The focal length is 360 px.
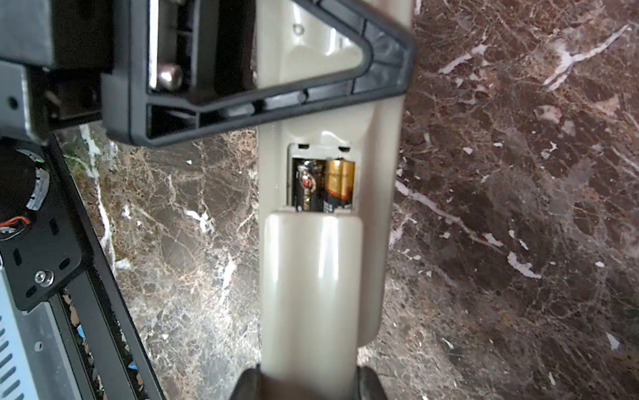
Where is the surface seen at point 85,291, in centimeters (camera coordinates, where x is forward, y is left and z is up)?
(29.5, 19.5, -7.0)

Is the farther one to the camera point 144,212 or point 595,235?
point 144,212

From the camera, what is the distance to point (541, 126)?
25.8 centimetres

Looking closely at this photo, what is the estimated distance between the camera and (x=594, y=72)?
259 millimetres

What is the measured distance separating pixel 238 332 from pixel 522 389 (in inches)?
7.20

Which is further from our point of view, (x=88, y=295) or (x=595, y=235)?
(x=88, y=295)

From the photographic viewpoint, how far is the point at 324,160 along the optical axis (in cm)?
12.0

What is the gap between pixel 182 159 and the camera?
30.7cm

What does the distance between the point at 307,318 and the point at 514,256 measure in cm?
20.0

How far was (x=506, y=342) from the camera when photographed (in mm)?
232

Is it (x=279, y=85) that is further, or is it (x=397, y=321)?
(x=397, y=321)

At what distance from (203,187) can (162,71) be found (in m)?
0.209

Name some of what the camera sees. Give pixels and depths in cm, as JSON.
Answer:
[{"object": "pale battery cover", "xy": [310, 282], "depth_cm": 8.8}]

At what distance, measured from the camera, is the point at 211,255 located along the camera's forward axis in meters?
0.282

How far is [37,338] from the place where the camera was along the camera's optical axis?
0.291 meters

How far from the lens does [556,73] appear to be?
26.4 cm

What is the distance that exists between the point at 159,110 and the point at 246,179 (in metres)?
0.191

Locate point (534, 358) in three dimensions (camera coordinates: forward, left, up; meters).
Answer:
(0.228, -0.128, -0.088)
